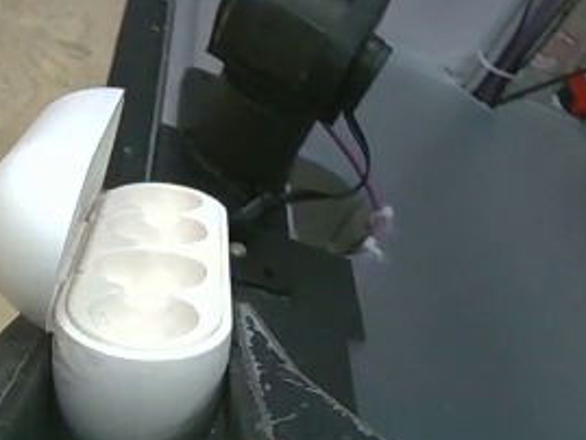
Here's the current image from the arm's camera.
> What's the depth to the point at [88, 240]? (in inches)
4.8 in
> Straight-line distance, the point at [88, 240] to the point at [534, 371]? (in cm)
43.1 cm
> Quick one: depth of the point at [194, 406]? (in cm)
11.0 cm
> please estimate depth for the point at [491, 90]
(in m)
0.786 m
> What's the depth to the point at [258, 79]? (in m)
0.448 m
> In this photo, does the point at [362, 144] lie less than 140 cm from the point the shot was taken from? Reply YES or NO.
YES
